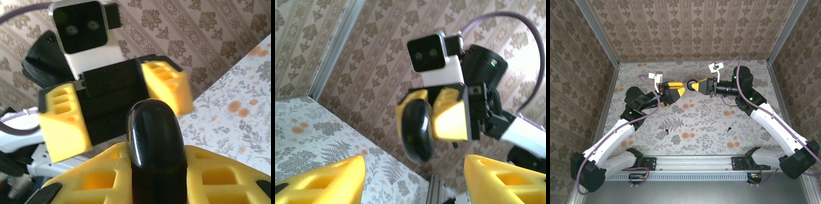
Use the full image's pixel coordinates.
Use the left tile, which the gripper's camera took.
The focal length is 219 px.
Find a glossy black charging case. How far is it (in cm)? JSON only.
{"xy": [153, 146], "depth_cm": 7.4}
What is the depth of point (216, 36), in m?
0.765
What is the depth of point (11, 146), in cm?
40.3
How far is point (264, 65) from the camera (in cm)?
64.1
